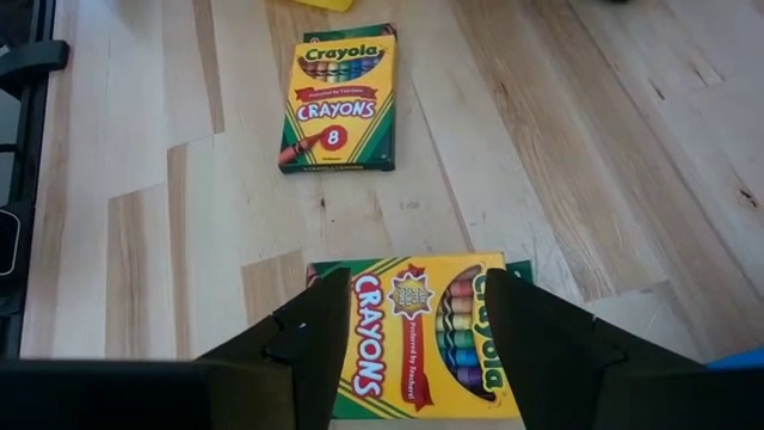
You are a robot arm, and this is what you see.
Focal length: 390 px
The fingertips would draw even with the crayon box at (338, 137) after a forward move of 15 centimetres.
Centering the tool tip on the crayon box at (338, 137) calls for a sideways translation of 4 centimetres to the left.
